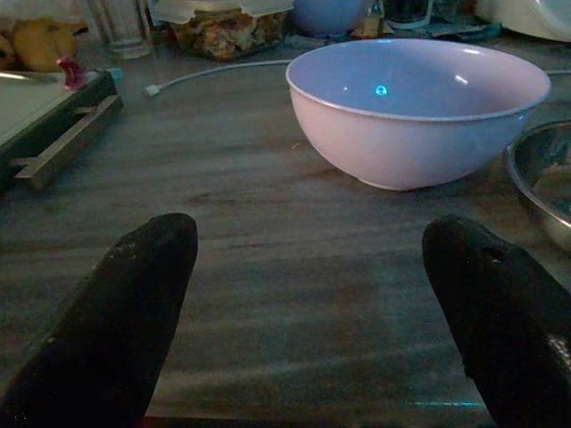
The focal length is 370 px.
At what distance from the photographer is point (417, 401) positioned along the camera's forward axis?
4.86 inches

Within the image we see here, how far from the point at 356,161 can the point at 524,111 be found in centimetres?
7.5

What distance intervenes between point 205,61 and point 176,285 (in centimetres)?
41.2

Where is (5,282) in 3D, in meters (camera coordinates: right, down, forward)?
(-0.135, 0.031, 0.170)

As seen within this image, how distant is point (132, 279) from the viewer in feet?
0.217

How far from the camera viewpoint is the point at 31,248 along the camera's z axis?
0.187m

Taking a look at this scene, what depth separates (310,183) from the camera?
22.4cm

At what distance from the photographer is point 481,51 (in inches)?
8.90

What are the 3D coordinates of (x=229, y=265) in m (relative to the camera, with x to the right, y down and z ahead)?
(-0.029, 0.023, 0.173)

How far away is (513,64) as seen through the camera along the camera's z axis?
8.16 inches

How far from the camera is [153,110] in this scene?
1.054 feet

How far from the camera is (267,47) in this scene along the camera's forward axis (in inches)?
18.51

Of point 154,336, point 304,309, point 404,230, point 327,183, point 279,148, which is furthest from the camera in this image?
point 279,148

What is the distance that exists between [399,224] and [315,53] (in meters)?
0.127

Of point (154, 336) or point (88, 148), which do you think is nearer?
point (154, 336)

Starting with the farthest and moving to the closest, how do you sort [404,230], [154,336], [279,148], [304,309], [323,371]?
[279,148]
[404,230]
[304,309]
[323,371]
[154,336]

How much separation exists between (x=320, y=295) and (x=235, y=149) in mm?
142

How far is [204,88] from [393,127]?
0.258 metres

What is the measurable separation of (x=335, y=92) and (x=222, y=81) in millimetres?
174

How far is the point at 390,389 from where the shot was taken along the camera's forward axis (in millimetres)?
127

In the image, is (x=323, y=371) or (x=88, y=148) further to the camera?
(x=88, y=148)

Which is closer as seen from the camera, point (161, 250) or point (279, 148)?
point (161, 250)

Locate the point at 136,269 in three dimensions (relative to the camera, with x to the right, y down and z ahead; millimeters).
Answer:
(-29, 10, 68)
